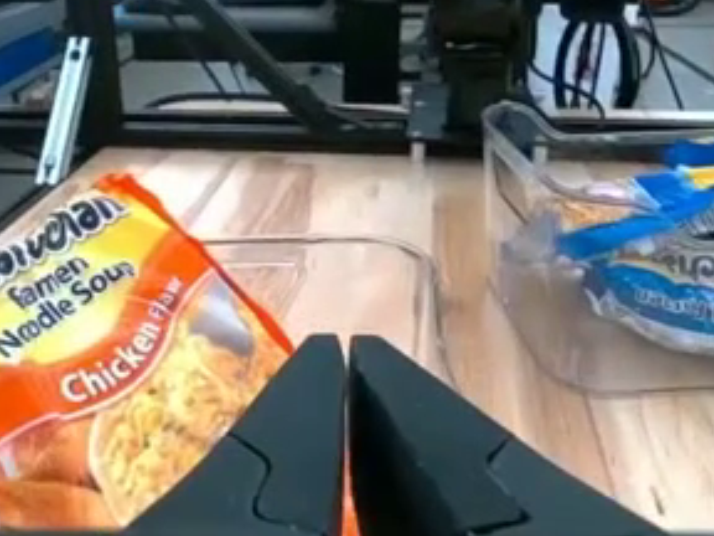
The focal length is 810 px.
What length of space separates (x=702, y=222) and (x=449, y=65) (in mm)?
358

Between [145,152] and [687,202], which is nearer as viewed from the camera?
[687,202]

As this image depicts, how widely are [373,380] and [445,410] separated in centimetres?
1.0

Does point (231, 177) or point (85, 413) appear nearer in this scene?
point (85, 413)

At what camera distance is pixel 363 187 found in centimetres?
68.7

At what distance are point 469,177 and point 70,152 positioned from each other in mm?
369

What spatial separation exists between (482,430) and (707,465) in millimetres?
332

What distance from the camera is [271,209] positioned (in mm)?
639

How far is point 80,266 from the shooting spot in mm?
279

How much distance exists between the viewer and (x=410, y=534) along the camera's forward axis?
0.076 meters

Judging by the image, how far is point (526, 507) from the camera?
0.214ft

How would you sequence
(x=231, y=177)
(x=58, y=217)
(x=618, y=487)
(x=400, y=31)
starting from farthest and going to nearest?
(x=400, y=31), (x=231, y=177), (x=618, y=487), (x=58, y=217)

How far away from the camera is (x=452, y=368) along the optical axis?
43.5cm

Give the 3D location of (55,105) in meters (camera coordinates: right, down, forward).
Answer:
(-0.290, -0.156, 0.738)

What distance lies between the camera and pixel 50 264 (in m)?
0.273

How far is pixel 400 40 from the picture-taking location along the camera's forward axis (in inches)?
43.45

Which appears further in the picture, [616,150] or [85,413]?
[616,150]

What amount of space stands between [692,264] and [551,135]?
27.6 centimetres

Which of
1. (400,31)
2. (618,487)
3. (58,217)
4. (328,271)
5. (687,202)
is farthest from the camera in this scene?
(400,31)

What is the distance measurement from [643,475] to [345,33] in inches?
34.91

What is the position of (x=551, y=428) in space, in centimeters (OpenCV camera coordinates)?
(8.9, 7.4, 39.2)

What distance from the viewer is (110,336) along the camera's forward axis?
27.2 centimetres

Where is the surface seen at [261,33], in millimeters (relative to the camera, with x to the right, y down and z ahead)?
(-146, -352, 1183)
